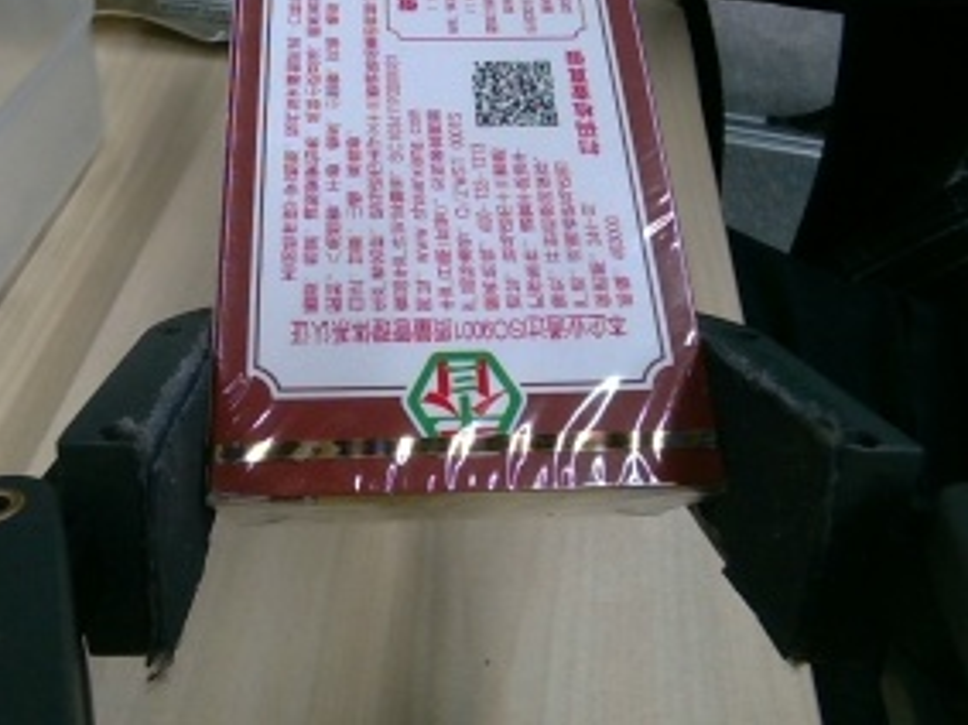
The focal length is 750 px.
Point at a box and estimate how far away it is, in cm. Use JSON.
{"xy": [453, 162], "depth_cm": 9.7}
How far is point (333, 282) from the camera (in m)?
0.09
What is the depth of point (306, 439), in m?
0.08
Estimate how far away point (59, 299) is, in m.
0.21
